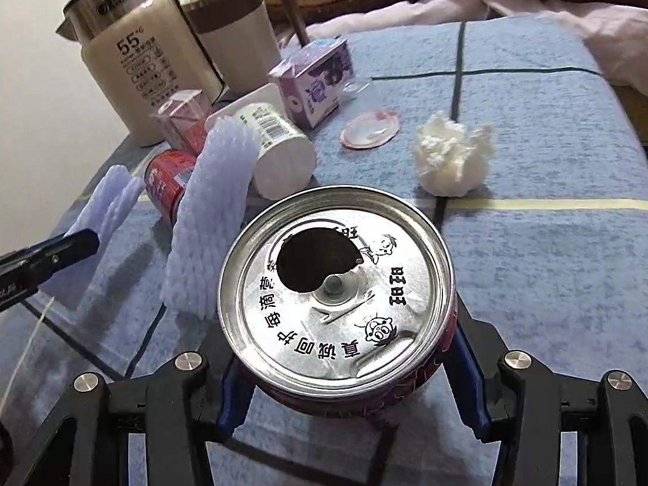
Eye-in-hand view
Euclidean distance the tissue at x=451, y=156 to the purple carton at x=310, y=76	14.7 cm
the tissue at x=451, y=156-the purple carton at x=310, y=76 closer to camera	The tissue
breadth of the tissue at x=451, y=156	4.3 cm
